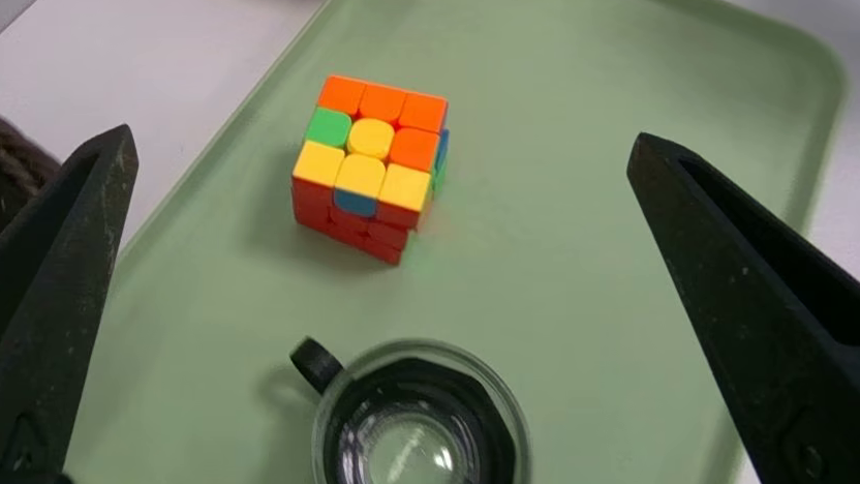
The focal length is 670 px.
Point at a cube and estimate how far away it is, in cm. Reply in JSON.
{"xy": [369, 168], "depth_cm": 27.4}
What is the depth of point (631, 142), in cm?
34.1
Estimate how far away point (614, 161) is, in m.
0.335
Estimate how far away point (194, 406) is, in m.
0.284
